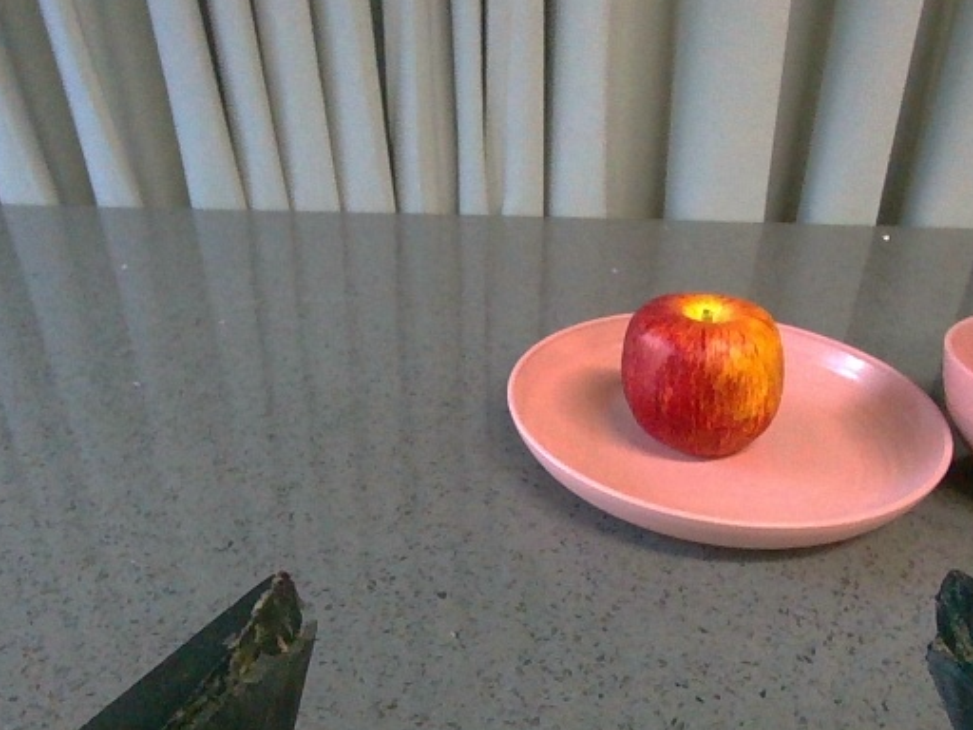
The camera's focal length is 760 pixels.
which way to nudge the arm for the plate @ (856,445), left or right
Going by the photo, right.
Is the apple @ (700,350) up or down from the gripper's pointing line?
In the gripper frame, pointing straight at the apple @ (700,350) requires the gripper to move down.
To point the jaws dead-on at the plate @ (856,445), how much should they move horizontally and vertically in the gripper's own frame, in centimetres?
Go 13.7 centimetres to the right and 11.3 centimetres down.
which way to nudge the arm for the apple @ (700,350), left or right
Going by the photo, right.
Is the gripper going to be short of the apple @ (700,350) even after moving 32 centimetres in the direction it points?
no
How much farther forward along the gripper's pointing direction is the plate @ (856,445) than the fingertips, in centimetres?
21.7 centimetres in the pointing direction.
